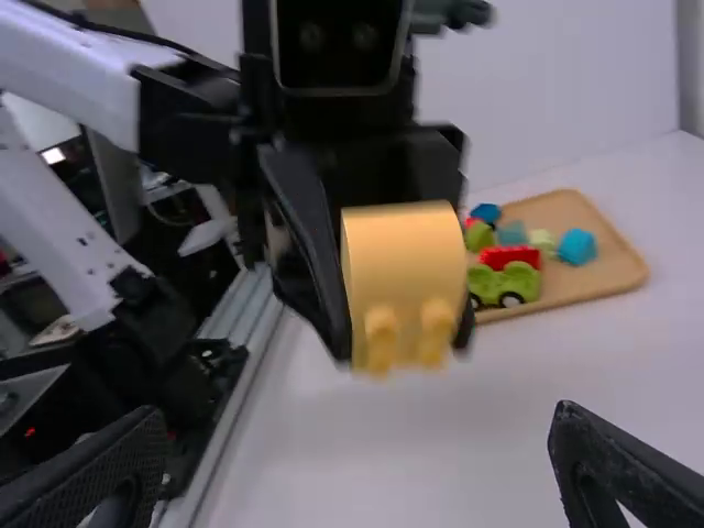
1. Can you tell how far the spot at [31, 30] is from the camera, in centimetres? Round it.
25
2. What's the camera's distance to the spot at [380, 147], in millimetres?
165
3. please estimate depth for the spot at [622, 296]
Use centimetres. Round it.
45
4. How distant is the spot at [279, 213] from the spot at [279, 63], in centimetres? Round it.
5
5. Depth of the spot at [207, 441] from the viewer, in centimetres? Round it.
46
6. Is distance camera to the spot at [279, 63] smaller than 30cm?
yes
